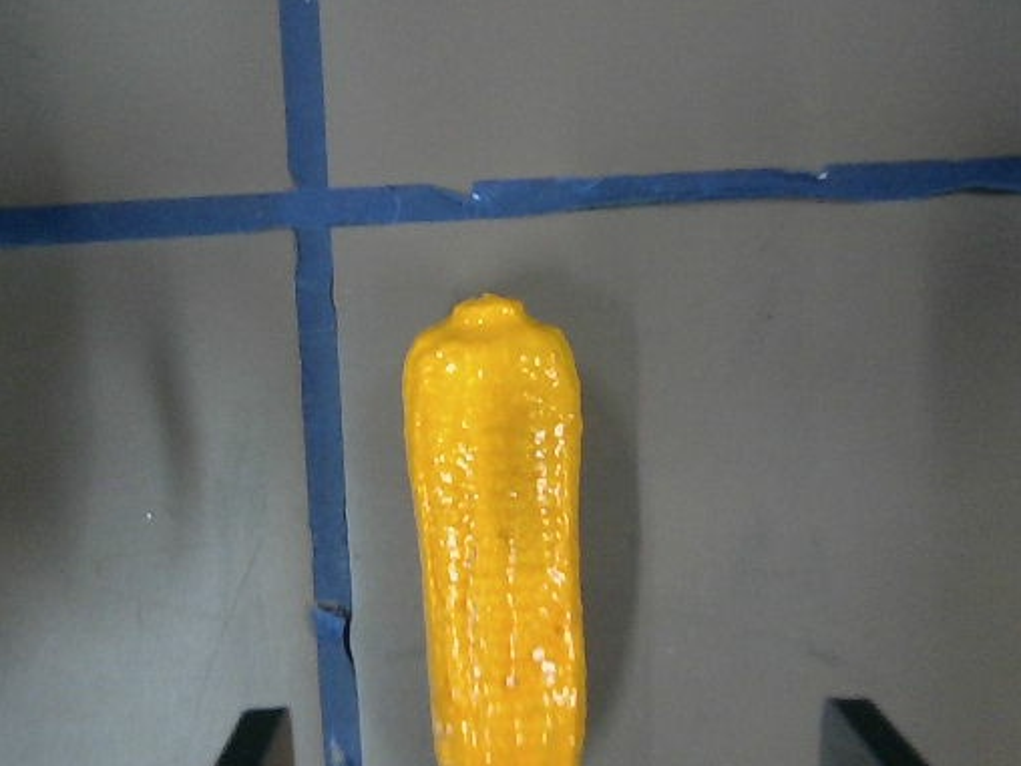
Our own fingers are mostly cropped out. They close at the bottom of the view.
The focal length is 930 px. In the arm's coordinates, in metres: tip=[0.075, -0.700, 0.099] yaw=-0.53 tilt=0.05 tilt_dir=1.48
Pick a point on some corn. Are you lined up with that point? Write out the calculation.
Corn: pixel (499, 600)
Going straight down, the gripper lands at: (541, 646)
Offset right in the image ≈ -0.010 m
Offset up in the image ≈ 0.011 m
Image right, in the arm's axes = (cos(yaw), sin(yaw)) = (cos(-0.53), sin(-0.53)) = (0.863, -0.506)
Image up, in the arm's axes = (-sin(yaw), cos(yaw)) = (0.506, 0.863)
Move = offset right × image right + offset up × image up = -0.010 × (0.863, -0.506) + 0.011 × (0.506, 0.863) = (-0.003, 0.015) m
New position = tip + move = (0.075, -0.700) + (-0.003, 0.015) = (0.072, -0.685) m
Distance to move = √((-0.003)² + 0.015²) = 0.015 m
Lined up (within 0.02 m)? 0.015 < 0.02, so yes
